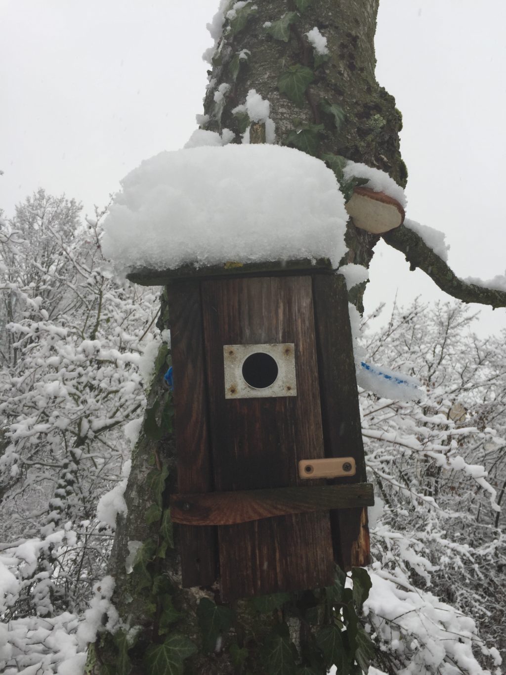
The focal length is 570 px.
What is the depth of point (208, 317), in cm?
53.3
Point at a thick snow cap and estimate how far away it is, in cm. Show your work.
Pixel: (225, 209)
Endpoints: (106, 219), (343, 201)
Apparent span = sqrt((343 - 106)**2 + (219 - 201)**2) = 238 px
True span ~ 21.9 cm
Distance = focal length * true span / apparent span = 570 * 21.9 / 238 = 52.4 cm
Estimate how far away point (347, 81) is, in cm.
71.6
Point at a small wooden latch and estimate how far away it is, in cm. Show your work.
Pixel: (327, 468)
Endpoints: (299, 469), (356, 466)
Apparent span = sqrt((356 - 299)**2 + (469 - 466)**2) = 57 px
True span ~ 5.1 cm
Distance = focal length * true span / apparent span = 570 * 5.1 / 57 = 51.0 cm
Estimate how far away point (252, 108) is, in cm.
68.0
